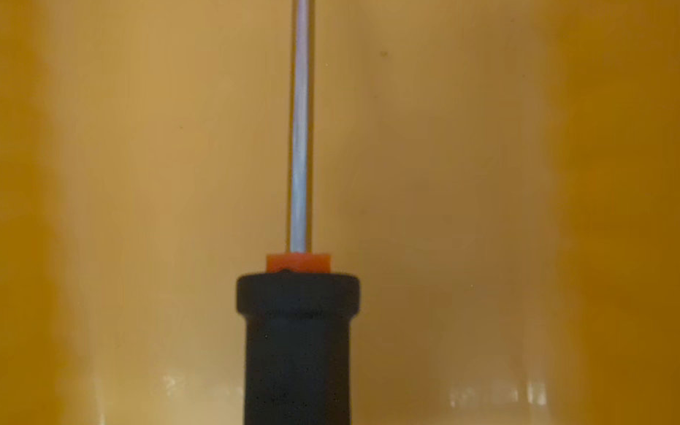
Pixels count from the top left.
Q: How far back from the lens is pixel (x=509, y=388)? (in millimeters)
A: It's roughly 140 mm from the lens.
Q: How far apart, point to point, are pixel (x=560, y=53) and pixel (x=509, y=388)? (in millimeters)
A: I get 84 mm.
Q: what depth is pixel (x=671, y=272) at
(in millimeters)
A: About 96 mm from the camera.
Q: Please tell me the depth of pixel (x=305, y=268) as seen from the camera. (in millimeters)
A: It's 100 mm away.
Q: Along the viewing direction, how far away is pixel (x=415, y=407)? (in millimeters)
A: It's 141 mm away.
